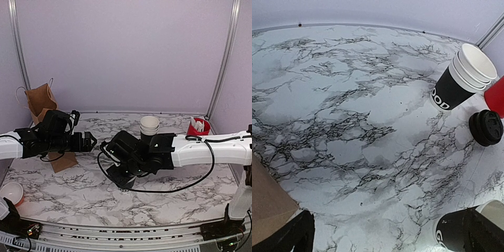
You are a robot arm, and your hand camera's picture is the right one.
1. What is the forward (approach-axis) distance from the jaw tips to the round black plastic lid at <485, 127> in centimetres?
About 26.7 centimeters along the axis.
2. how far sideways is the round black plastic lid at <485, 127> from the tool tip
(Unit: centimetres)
22.4 centimeters right, roughly.
